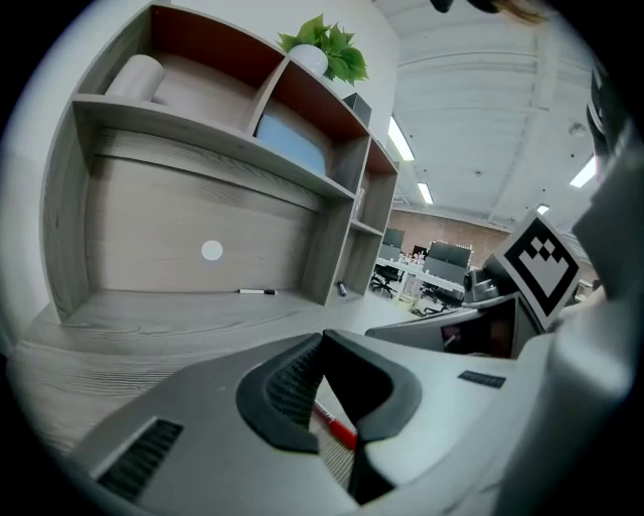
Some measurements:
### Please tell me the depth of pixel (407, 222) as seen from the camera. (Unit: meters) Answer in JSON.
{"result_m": 4.572}

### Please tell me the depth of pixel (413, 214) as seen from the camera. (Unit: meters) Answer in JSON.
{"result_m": 4.448}

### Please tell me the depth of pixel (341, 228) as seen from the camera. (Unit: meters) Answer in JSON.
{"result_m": 0.429}

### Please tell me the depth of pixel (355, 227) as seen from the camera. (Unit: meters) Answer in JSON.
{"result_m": 0.526}

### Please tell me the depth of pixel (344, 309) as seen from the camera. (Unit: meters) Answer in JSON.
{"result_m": 0.463}

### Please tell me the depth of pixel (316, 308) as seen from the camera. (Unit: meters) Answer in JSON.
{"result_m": 0.425}

